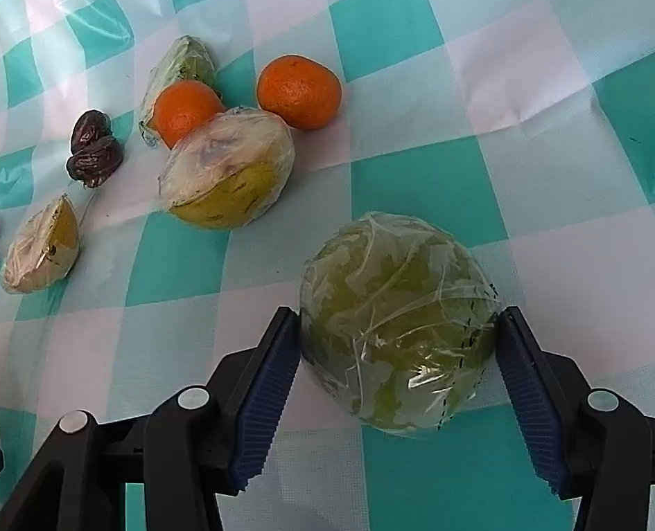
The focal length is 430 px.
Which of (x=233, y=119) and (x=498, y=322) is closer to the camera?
(x=498, y=322)

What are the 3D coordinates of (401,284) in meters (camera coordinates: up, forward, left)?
(-0.005, 0.100, -0.017)

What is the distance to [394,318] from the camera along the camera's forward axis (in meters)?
0.097

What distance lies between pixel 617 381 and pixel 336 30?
21.7 cm

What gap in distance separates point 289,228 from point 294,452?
0.089 metres

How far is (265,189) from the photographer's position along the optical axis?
0.525 feet

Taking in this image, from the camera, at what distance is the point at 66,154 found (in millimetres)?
298

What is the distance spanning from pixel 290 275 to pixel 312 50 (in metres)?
0.137

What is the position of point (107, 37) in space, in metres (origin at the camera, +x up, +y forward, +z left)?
(0.177, 0.282, 0.192)

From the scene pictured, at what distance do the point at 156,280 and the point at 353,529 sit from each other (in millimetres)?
133

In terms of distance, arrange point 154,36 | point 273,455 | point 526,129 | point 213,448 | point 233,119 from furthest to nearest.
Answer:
1. point 154,36
2. point 233,119
3. point 526,129
4. point 273,455
5. point 213,448

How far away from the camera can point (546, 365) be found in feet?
0.273

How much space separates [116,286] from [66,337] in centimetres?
4.2

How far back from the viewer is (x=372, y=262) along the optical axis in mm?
105

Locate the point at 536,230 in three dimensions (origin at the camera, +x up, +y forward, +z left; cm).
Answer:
(1.1, 13.4, -7.2)

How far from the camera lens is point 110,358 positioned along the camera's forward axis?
17.2 cm

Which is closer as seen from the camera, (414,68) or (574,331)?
(574,331)

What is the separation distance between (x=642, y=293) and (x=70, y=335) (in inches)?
9.73

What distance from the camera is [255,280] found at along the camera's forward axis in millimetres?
166

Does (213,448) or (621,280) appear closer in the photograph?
(213,448)

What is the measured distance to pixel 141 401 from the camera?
0.155 m

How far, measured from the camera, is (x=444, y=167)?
0.163 metres

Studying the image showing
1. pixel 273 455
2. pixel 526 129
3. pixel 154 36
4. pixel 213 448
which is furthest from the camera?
pixel 154 36
